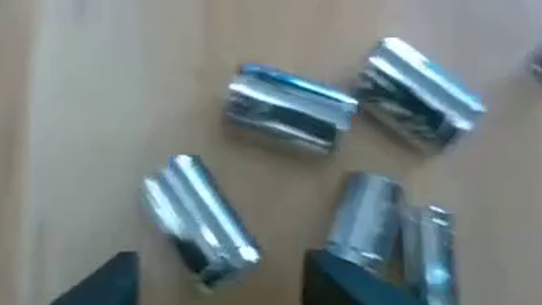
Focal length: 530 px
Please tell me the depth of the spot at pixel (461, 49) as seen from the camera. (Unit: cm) 14 cm
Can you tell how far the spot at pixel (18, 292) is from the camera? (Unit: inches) 4 in
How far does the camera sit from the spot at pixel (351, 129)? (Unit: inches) 5 in
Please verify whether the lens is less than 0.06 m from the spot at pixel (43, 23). no
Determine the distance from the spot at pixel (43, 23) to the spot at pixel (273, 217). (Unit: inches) 3 in
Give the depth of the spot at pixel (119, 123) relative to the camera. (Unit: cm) 12 cm
